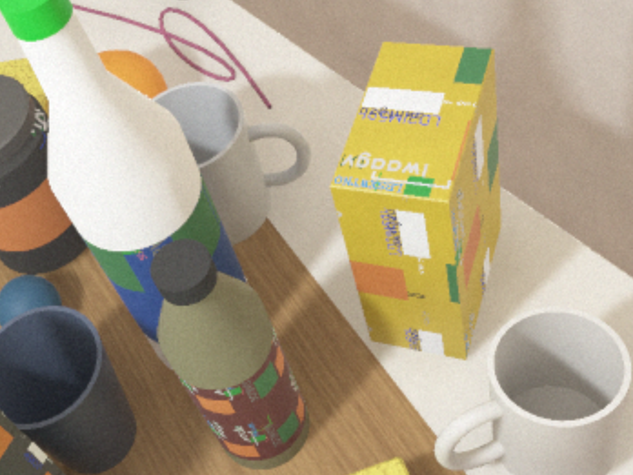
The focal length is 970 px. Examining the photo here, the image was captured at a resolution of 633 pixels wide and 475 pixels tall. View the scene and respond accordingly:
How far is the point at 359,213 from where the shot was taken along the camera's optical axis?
19.96 inches

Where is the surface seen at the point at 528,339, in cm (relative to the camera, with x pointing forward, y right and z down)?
(53.8, 11.1, 5.4)

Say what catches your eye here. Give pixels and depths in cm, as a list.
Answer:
- bottle (228,357): 48.0 cm
- cup (51,379): 60.3 cm

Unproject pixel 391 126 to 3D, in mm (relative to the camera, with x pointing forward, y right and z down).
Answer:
(509, 38, -57)

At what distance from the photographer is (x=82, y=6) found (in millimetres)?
873

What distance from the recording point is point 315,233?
2.236 feet

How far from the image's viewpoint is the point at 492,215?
2.013 feet

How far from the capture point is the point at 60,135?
0.46 m

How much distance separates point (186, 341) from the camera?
1.556 ft

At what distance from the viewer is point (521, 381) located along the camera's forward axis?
57.5 cm

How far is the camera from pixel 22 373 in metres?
0.58
